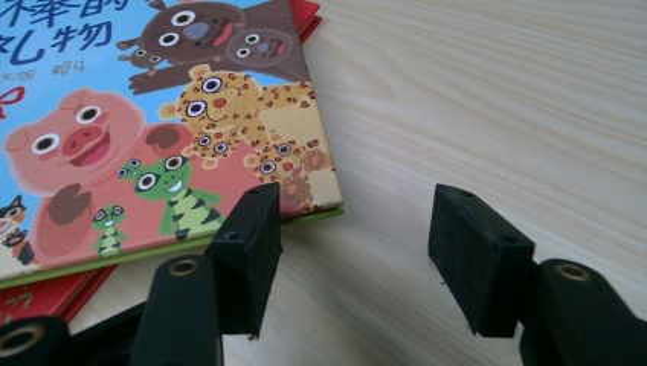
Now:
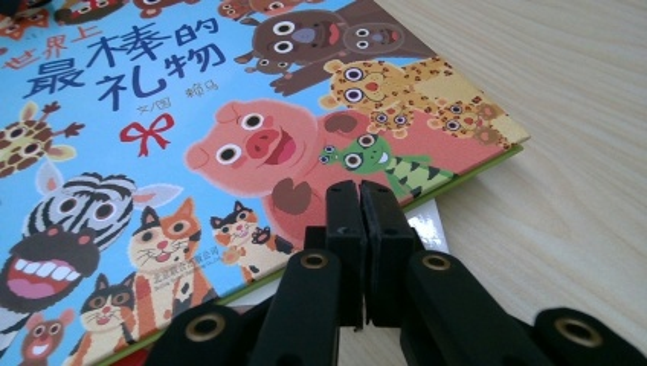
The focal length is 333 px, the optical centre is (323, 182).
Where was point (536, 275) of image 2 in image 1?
[372, 120]
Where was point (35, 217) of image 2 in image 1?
out of view
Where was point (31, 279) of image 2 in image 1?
out of view
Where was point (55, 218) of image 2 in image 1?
out of view
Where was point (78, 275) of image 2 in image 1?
out of view
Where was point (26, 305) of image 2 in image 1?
out of view
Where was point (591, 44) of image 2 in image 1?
out of view
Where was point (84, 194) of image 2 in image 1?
out of view
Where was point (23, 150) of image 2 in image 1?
out of view
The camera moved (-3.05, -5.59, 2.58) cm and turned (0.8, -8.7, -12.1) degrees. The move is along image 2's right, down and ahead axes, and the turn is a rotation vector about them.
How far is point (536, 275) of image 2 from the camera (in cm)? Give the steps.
Match in image 1: (372, 120)
Lens distortion: small
Corrected for the turn = (372, 120) rotated by (-0.8, 8.7, 12.1) degrees = (437, 140)
Shift in y = 140 - 275 = -135 px
Pixels from centre = 140 - 182 = -42 px
Depth = (focal length × move down - pixels from centre × move ahead) / shift = (333 × (-5.59) - (-42) × 2.58) / (-135) = (-1861.47 - (-108.36)) / (-135) = -1753.11 / (-135) = 13.0 cm
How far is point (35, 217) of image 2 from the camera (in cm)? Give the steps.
Match in image 1: out of view, so can't triangulate
Depth ≈ 11.6 cm
